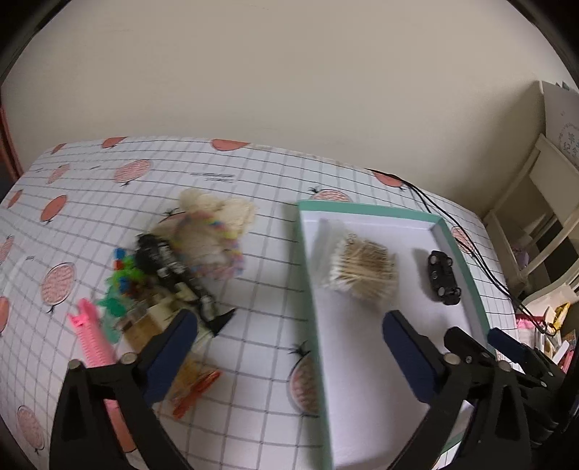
Operator: Please report the distance between the lens and pixel [301, 344]. Measure in centimetres. Answer in a sentence.
Robot: Pixel [301, 344] lies at roughly 18.2 cm from the camera.
Operator: Given pixel [428, 288] and pixel [116, 156], return the one farther from the camera. Answer in a sentence.
Robot: Measured from the camera, the farther of pixel [428, 288] and pixel [116, 156] is pixel [116, 156].
Operator: Compute the depth of pixel [171, 172] in camera coordinates. Measure in centimetres. Answer in a sentence.
Robot: The distance between the lens and pixel [171, 172] is 28.9 cm.
Operator: Quick one: pixel [322, 428] or pixel [338, 273], which is farther out from the camera? Answer in a sentence.
Robot: Of the two, pixel [338, 273] and pixel [322, 428], the farther is pixel [338, 273].
Operator: What's the z-distance of pixel [299, 94] from the camera in centimetres? Answer in a sentence.
Robot: The depth of pixel [299, 94] is 32.2 cm.
Operator: Length of the straight line joining pixel [171, 172] and pixel [338, 273] in centimetres? Answer in a sentence.
Robot: The actual distance between pixel [171, 172] and pixel [338, 273] is close to 27.7 cm.
